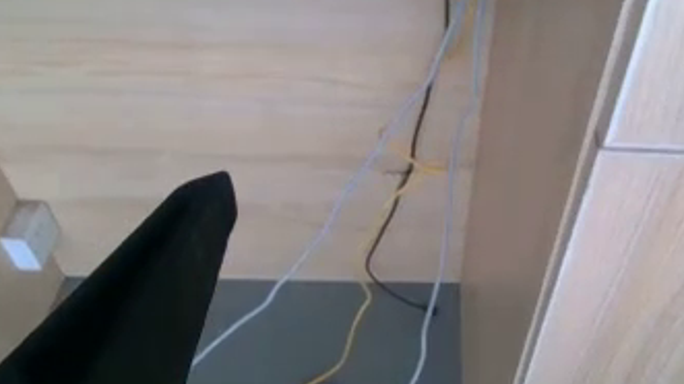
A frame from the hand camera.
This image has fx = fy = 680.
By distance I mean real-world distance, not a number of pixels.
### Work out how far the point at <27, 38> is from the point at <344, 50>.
About 41.5 cm

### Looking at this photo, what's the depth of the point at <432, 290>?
About 126.5 cm

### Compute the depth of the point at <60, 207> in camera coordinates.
About 124.2 cm

